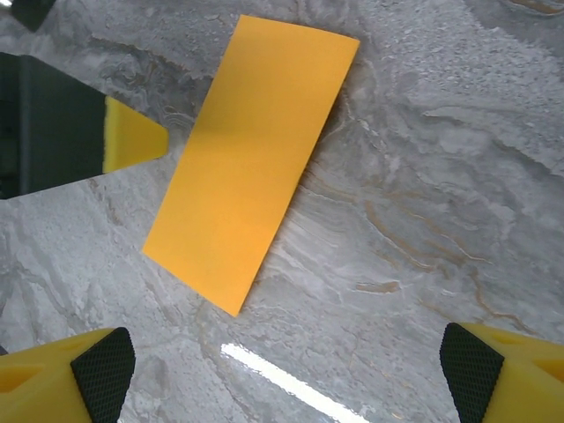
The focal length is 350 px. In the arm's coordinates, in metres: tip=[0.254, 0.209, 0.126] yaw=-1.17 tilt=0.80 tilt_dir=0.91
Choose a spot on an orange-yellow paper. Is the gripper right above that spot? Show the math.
Orange-yellow paper: pixel (283, 70)
Where the gripper would land: (378, 315)
Error right in the picture ≈ -0.047 m
Error up in the picture ≈ 0.161 m
Picture right, in the arm's axes = (cos(yaw), sin(yaw)) = (cos(-1.17), sin(-1.17)) = (0.390, -0.921)
Picture up, in the arm's axes = (-sin(yaw), cos(yaw)) = (0.921, 0.390)
Move = error right × picture right + error up × picture up = -0.047 × (0.390, -0.921) + 0.161 × (0.921, 0.390) = (0.130, 0.106) m
Goal = tip + move = (0.254, 0.209) + (0.130, 0.106) = (0.384, 0.315) m
Distance to move = √(0.130² + 0.106²) = 0.168 m
Lined up (within 0.02 m)? 0.168 ≥ 0.02, so no
